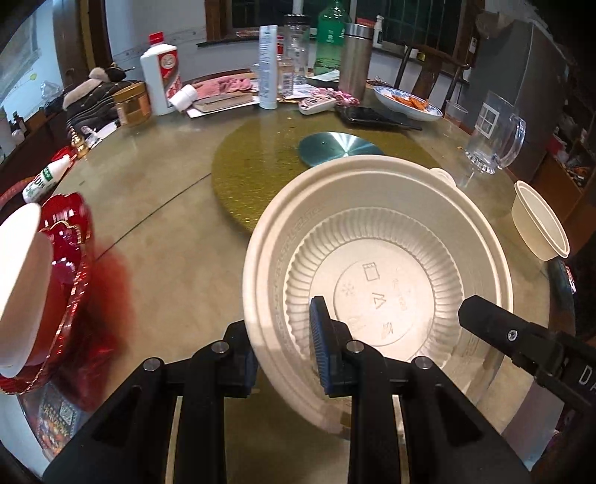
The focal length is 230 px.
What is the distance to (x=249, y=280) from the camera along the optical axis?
87mm

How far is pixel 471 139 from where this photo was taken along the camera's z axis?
0.303m

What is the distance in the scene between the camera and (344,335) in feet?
0.277

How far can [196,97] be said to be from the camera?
35.3 centimetres

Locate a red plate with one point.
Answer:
(65, 280)

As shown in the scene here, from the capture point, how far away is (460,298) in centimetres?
11.4

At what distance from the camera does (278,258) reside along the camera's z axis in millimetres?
106

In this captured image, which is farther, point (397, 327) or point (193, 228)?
point (193, 228)

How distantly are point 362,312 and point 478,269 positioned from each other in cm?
8.1

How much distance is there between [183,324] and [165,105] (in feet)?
1.384

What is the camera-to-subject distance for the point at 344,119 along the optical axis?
343 mm

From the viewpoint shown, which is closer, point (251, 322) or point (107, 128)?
point (251, 322)

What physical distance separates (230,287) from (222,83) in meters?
0.443

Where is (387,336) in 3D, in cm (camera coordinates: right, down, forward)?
(6.0, 5.6, 12.0)

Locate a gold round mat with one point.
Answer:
[282, 178]

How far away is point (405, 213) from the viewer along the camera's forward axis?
5.41 inches

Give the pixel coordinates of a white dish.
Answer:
(18, 282)

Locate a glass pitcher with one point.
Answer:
(495, 137)

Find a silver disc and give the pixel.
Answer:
(341,148)

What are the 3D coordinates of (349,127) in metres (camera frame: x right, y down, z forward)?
(0.103, -0.189, 0.331)

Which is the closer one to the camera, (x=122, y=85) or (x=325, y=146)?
(x=325, y=146)

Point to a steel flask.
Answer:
[354, 61]

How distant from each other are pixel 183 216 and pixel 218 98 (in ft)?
0.906
